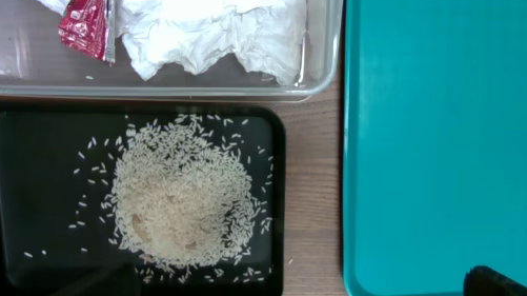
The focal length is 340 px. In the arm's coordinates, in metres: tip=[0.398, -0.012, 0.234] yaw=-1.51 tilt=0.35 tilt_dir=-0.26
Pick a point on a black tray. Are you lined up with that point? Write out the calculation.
Black tray: pixel (36, 134)
Where the gripper would land: (274, 161)
Offset right in the picture ≈ -0.214 m
Offset up in the picture ≈ 0.027 m
Picture right, in the arm's axes = (cos(yaw), sin(yaw)) = (cos(-1.51), sin(-1.51)) = (0.061, -0.998)
Picture up, in the arm's axes = (-sin(yaw), cos(yaw)) = (0.998, 0.061)
Move = offset right * picture right + offset up * picture up = -0.214 * (0.061, -0.998) + 0.027 * (0.998, 0.061) = (0.014, 0.215) m
New position = tip + move = (0.398, -0.012) + (0.014, 0.215) = (0.412, 0.203) m
Length of the move = sqrt(0.014^2 + 0.215^2) = 0.215 m
Lined up (within 0.02 m)? 0.215 >= 0.02, so no
